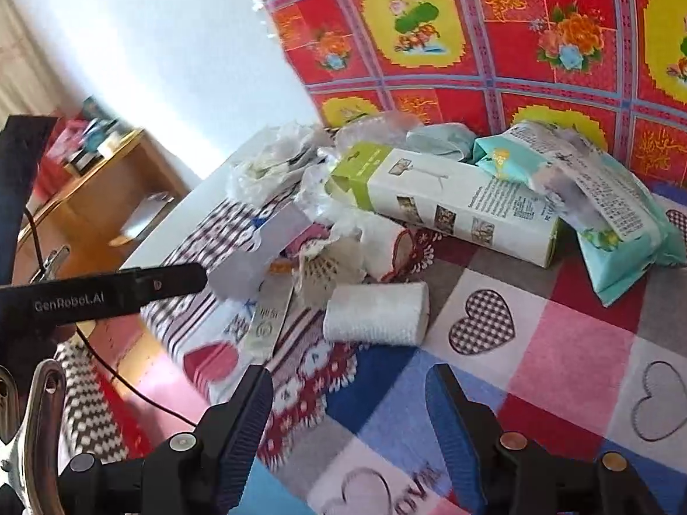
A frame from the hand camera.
narrower than 1 inch, the white paper towel @ (x=374, y=313)? (yes/no)
Answer: No.
From the image, estimate how long the white paper towel @ (x=374, y=313) really is. I need it in inches. Tell me briefly.
Answer: close to 3.2 inches
Tell me the distance from the viewpoint to the teal wipes packet. I need it in inches. Tell me briefly.
Answer: Approximately 6.8 inches.
Looking at this photo, what's the depth of the white paper towel @ (x=374, y=313)? I need it in inches. Answer in a sentence.
Answer: It's about 10.7 inches away.
